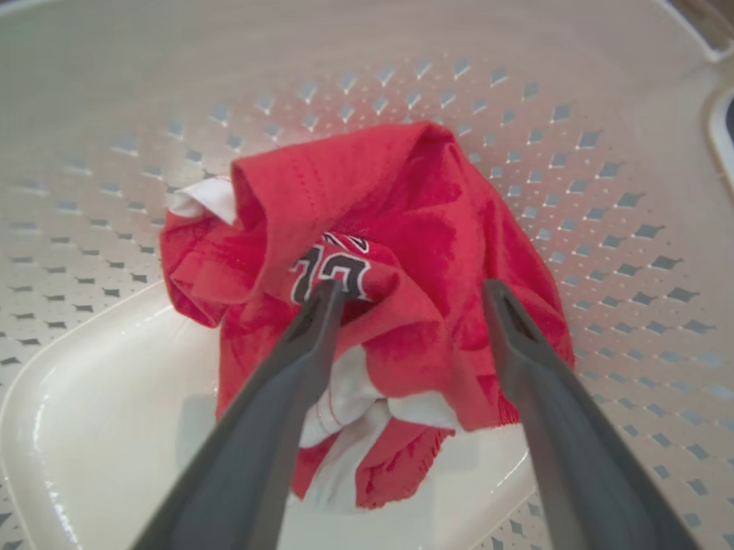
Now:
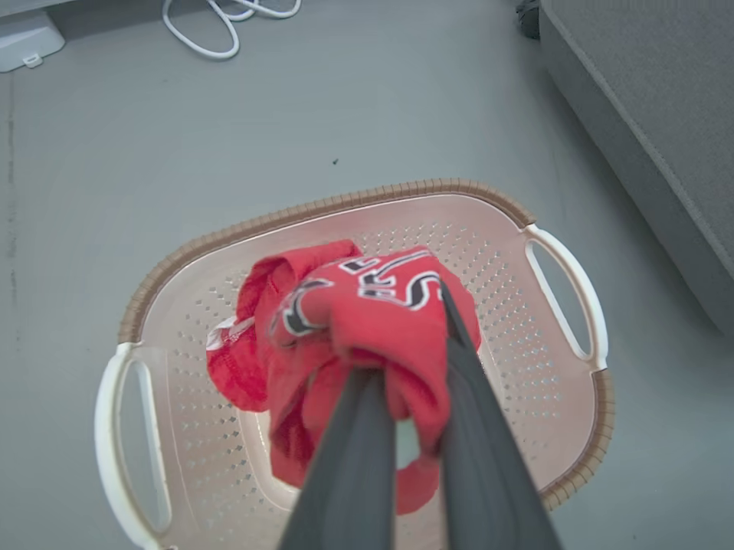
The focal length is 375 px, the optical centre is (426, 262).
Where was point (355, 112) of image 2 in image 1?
out of view
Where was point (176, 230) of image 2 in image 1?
out of view
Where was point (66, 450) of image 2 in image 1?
out of view
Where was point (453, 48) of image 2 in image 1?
out of view
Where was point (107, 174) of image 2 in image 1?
out of view
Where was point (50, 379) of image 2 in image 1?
out of view
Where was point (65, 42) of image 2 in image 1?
out of view
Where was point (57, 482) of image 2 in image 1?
out of view
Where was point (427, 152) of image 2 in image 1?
out of view
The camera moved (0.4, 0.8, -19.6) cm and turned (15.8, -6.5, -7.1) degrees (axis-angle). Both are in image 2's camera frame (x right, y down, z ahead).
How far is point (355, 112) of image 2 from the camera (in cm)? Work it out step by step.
Same point in image 1: out of view, so can't triangulate
Estimated depth ≈ 49.5 cm
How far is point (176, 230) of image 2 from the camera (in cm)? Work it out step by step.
Same point in image 1: out of view, so can't triangulate
Estimated depth ≈ 40.3 cm
